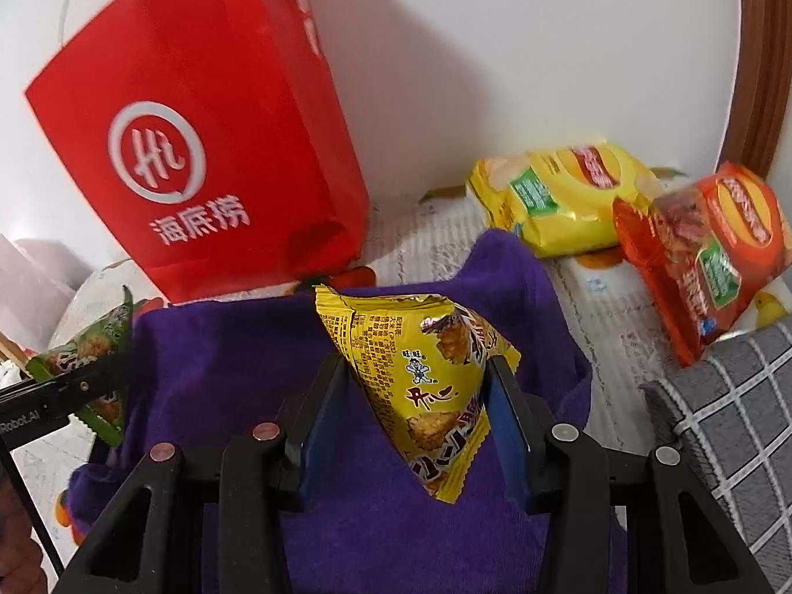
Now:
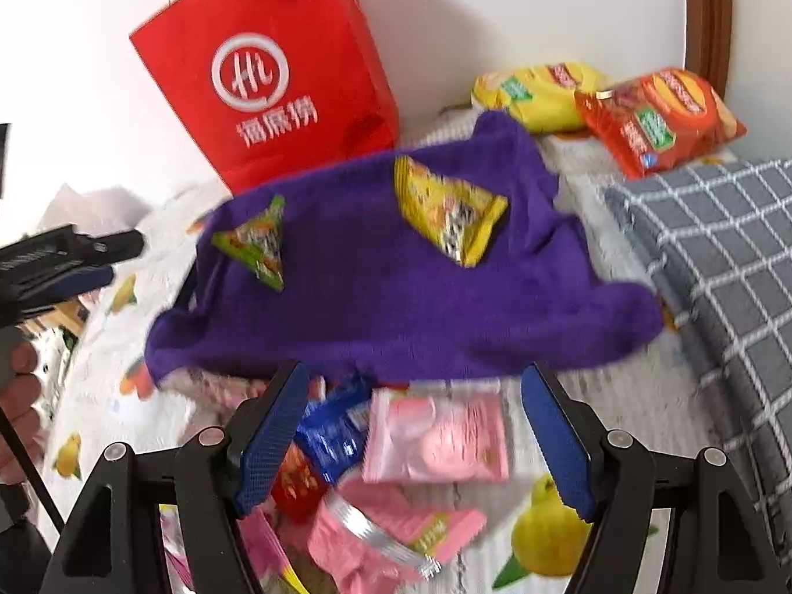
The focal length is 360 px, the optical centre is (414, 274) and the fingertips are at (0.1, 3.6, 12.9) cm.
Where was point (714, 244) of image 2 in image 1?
[770, 479]
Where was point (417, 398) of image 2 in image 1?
out of view
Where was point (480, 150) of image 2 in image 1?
[478, 299]
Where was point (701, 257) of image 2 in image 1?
[752, 512]
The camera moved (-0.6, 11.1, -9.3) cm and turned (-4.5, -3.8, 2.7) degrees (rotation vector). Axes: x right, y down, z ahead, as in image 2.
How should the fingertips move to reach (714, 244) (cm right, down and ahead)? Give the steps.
In image 1: (770, 479)
Lens distortion: too large to triangulate
Estimated depth ~ 17.9 cm
Right of the camera ~ 20.3 cm
Down from the camera ~ -2.0 cm
Offset = (right, down, depth) - fingertips = (20.3, -2.0, 17.9) - (0.1, 3.6, 12.9) = (20.2, -5.6, 5.0) cm
Would closing now pinch that exact spot? no
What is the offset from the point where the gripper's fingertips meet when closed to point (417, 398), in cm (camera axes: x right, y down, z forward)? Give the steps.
In image 1: out of view, so can't triangulate
Estimated depth ~ 18.5 cm
Right of the camera ~ 0.2 cm
Down from the camera ~ 6.7 cm
Offset = (right, down, depth) - fingertips = (0.2, 6.7, 18.5) - (0.1, 3.6, 12.9) = (0.1, 3.1, 5.6) cm
Would closing now pinch that exact spot? no
